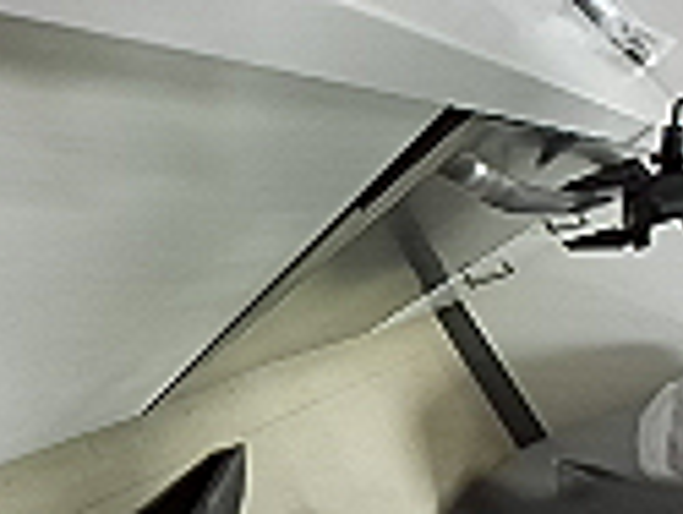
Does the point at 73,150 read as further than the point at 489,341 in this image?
No

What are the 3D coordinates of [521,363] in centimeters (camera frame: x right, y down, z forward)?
(54.4, 32.3, 153.2)

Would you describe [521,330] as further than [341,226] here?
Yes

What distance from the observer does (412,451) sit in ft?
4.299

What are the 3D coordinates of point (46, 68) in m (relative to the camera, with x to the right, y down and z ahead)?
(-0.117, -0.075, 0.190)

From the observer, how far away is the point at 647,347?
4.387 feet

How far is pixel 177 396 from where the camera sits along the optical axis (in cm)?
85.0

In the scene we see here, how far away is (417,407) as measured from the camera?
55.92 inches

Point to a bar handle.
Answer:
[499,177]

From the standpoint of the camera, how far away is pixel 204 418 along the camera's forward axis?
100.7 centimetres

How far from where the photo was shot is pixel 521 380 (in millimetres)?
1538

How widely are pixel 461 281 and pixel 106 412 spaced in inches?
34.76

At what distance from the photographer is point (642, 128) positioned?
637 millimetres

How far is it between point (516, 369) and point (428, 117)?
1.326 m

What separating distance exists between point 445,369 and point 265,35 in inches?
59.68

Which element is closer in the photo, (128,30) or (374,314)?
(128,30)

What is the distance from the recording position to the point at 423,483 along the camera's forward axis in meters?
1.271

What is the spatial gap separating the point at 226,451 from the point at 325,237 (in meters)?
0.389
